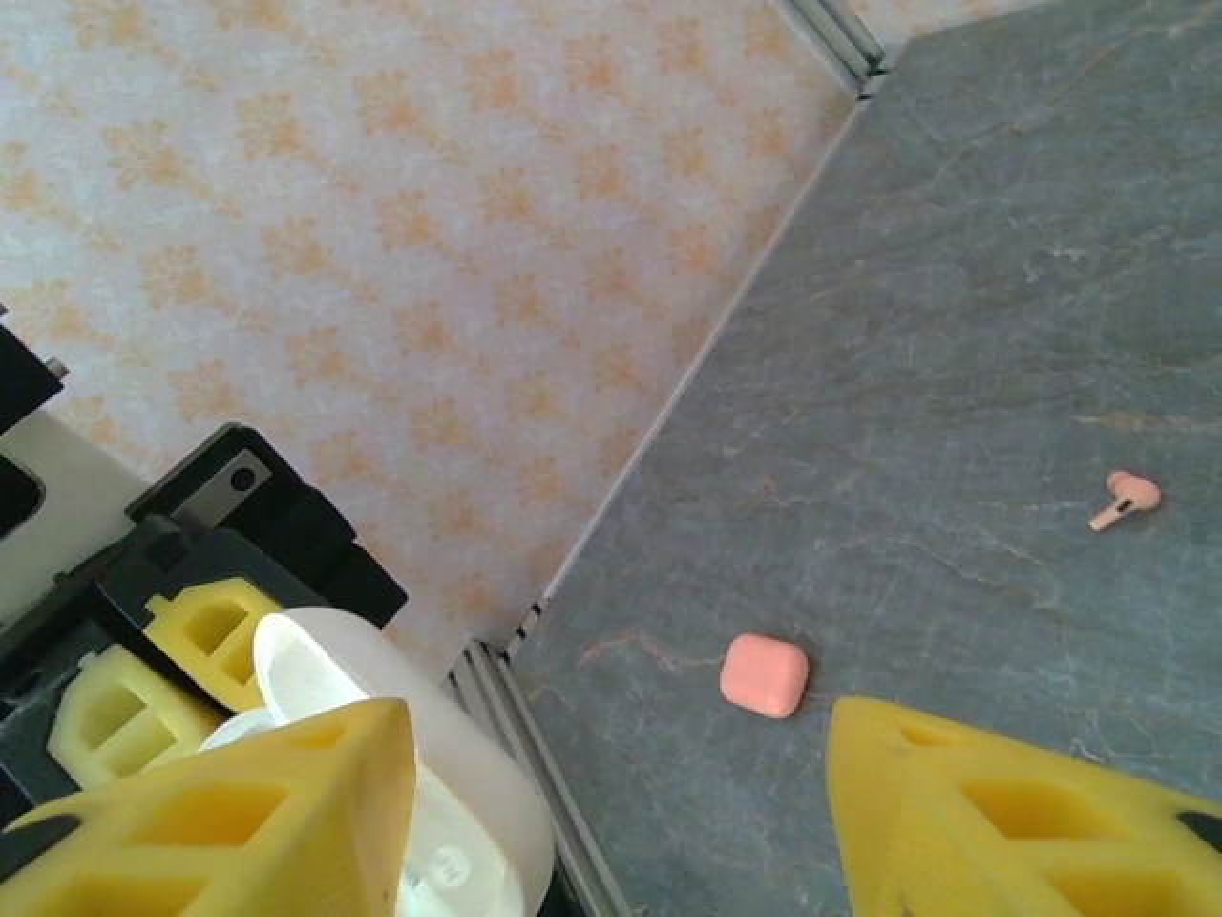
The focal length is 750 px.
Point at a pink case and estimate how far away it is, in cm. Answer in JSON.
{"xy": [766, 669], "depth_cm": 45.1}
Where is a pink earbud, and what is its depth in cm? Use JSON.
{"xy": [1135, 495], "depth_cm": 34.2}
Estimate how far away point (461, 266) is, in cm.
68.4
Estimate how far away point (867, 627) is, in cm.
43.2
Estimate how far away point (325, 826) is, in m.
0.067
